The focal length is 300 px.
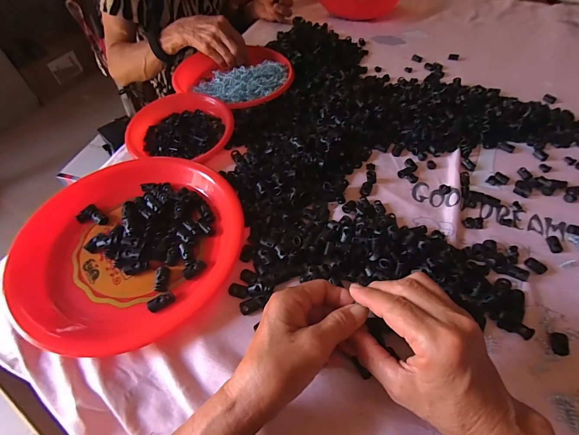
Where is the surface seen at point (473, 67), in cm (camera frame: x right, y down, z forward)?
(37.6, -30.5, 60.6)

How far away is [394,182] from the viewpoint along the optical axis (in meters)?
0.428

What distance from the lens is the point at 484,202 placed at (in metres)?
0.402

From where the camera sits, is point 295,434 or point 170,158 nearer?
point 295,434

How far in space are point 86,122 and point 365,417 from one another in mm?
1682

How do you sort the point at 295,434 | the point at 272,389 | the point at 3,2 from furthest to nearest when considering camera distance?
the point at 3,2 → the point at 295,434 → the point at 272,389

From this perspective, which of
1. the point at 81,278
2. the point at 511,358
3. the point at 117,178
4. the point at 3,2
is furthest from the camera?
the point at 3,2

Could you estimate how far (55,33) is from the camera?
1385mm

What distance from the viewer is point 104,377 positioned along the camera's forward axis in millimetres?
277

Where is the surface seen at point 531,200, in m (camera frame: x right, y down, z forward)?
(0.330, -0.023, 0.404)

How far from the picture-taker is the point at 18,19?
4.151 feet

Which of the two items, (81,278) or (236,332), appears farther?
(81,278)

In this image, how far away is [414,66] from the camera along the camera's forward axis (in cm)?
61.2

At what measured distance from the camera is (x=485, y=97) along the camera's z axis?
0.504m

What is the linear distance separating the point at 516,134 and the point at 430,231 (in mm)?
249

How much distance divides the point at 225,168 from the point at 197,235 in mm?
117

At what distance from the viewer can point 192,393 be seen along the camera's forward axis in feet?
0.892

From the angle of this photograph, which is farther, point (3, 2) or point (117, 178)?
point (3, 2)

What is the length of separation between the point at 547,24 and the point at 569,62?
159mm

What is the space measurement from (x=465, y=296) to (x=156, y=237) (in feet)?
1.192

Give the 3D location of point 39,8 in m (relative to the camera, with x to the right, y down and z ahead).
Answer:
(-1.098, -0.914, 1.302)

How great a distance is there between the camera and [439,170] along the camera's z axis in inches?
17.34

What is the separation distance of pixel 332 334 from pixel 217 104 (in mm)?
395
